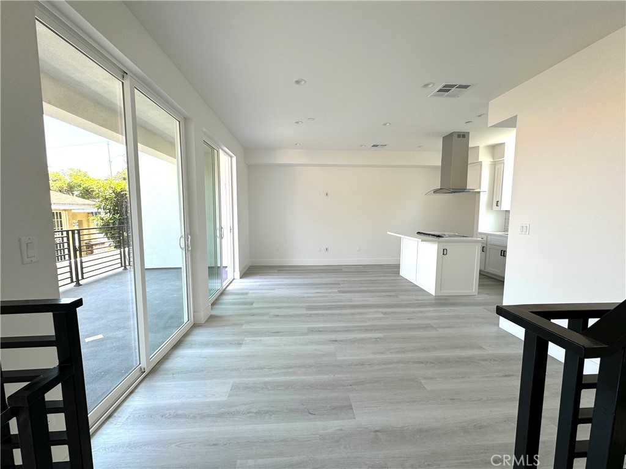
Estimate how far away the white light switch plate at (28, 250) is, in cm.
111.6
